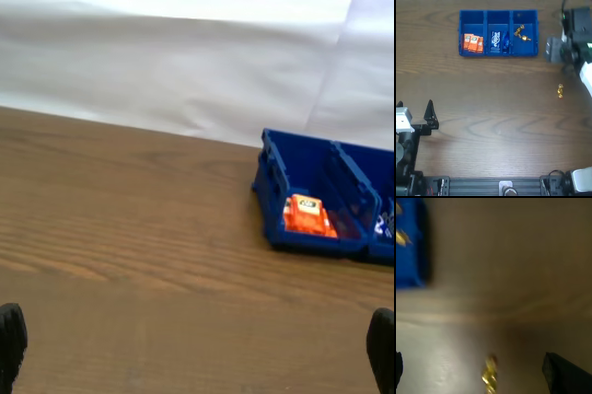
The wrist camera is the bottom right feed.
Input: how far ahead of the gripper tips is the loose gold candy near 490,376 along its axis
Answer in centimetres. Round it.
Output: 11
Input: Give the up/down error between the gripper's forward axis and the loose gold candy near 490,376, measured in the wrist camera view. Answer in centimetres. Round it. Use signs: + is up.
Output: -16
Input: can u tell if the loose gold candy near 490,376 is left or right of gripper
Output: right
